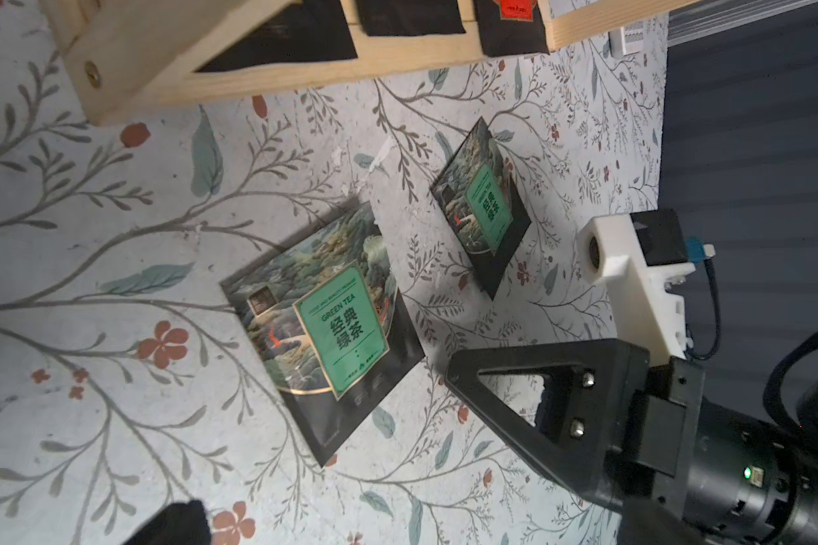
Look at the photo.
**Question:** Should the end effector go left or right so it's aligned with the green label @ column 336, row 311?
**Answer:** From what I can see, left.

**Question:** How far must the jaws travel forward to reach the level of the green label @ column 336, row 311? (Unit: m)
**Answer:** 0.110m forward.

